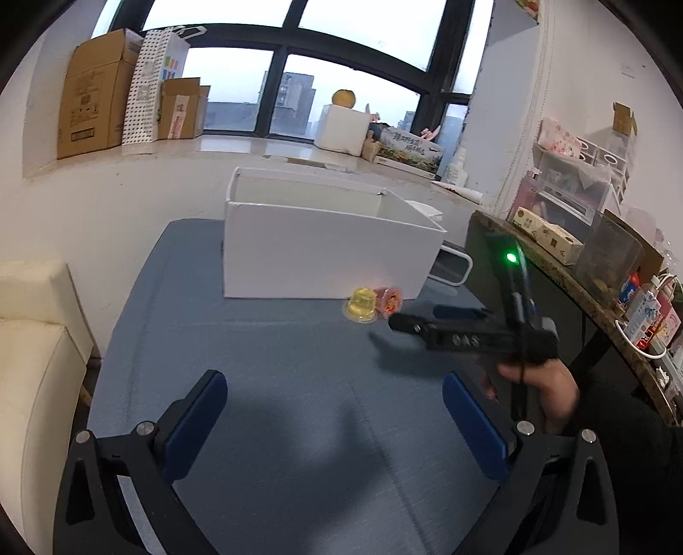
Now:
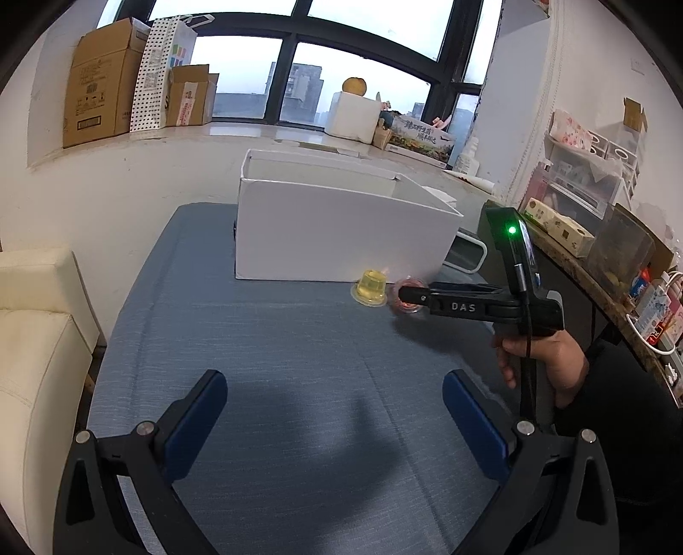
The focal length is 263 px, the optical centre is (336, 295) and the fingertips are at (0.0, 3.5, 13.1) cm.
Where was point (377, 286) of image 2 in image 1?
[367, 303]
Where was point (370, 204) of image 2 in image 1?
[354, 225]
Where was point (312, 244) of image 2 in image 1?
[298, 264]
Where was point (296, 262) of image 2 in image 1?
[283, 281]
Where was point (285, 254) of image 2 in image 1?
[272, 273]
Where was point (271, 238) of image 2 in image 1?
[257, 258]
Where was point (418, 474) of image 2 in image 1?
[399, 484]
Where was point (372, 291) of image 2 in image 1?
[363, 308]
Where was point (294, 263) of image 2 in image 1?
[282, 281]
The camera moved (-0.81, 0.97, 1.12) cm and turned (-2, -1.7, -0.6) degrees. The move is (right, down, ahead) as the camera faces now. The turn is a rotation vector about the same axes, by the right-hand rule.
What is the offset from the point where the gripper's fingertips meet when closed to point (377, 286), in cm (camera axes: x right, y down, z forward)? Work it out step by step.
In image 1: (367, 303)
Lens distortion: small
With the camera's turn undone = (367, 303) rotated by (2, 1.7, 0.6) degrees = (375, 294)
Shift in y = 294 − 286 = 8 px, too small to triangulate
Estimated depth ≈ 30.8 cm
Right of the camera = (x − centre x) × depth ÷ focal length = (377 − 336) × 30.8 ÷ 263 = 4.8 cm
Down from the camera = (y − centre y) × depth ÷ focal length = (286 − 295) × 30.8 ÷ 263 = -1.1 cm
From the fingertips = (right, down, depth) − fingertips = (4.8, -1.1, 30.8) − (0.0, 3.5, 13.1) = (4.8, -4.6, 17.7) cm
Between the fingers? no
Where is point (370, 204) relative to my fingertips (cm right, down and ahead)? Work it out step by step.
In image 1: (354, 225)
Lens distortion: too large to triangulate
Estimated depth ≈ 27.1 cm
Right of the camera ≈ 3.6 cm
Down from the camera ≈ -9.8 cm
From the fingertips = (right, down, depth) − fingertips = (3.6, -9.8, 27.1) − (0.0, 3.5, 13.1) = (3.6, -13.3, 14.0) cm
Between the fingers? no
